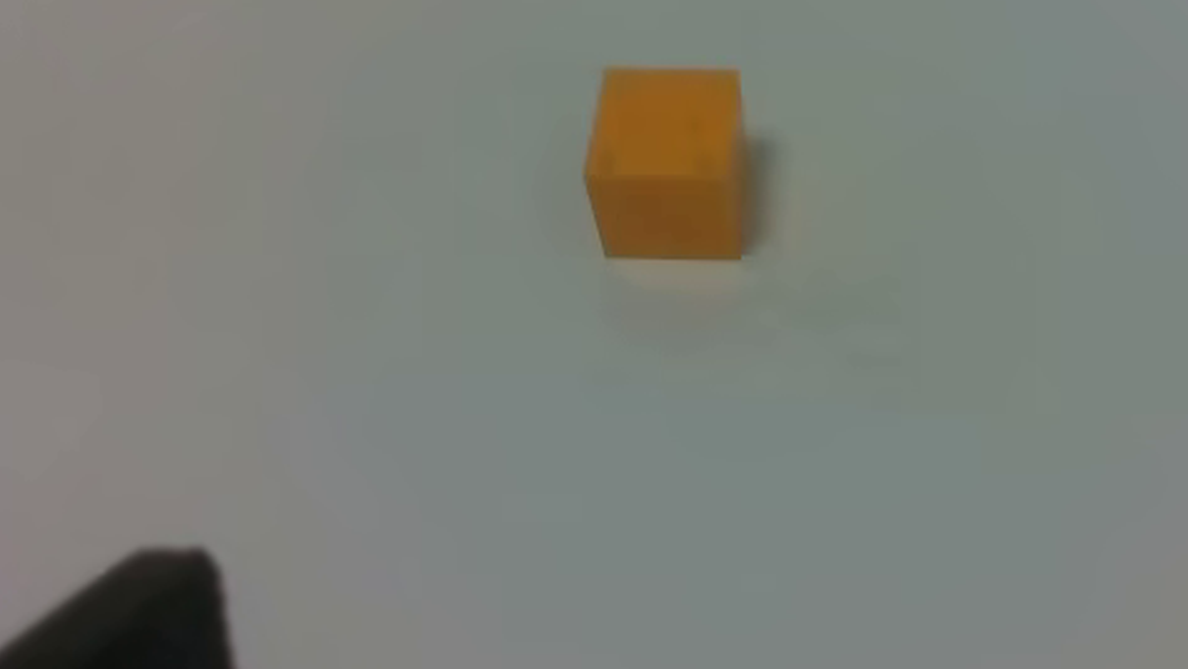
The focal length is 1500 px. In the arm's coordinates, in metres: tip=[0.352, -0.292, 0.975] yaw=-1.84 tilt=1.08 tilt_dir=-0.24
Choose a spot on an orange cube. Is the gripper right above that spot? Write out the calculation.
Orange cube: at (670, 156)
Spot straight below the gripper: below the image
Error right in the image ≈ -0.034 m
Error up in the image ≈ 0.223 m
Image right, in the arm's axes = (cos(yaw), sin(yaw)) = (cos(-1.84), sin(-1.84)) = (-0.266, -0.964)
Image up, in the arm's axes = (-sin(yaw), cos(yaw)) = (0.964, -0.266)
Move = error right × image right + error up × image up = -0.034 × (-0.266, -0.964) + 0.223 × (0.964, -0.266) = (0.224, -0.027) m
New position = tip + move = (0.352, -0.292) + (0.224, -0.027) = (0.576, -0.319) m
Length of the move = √(0.224² + (-0.027)²) = 0.226 m
Lined up (within 0.02 m)? 0.226 ≥ 0.02, so no
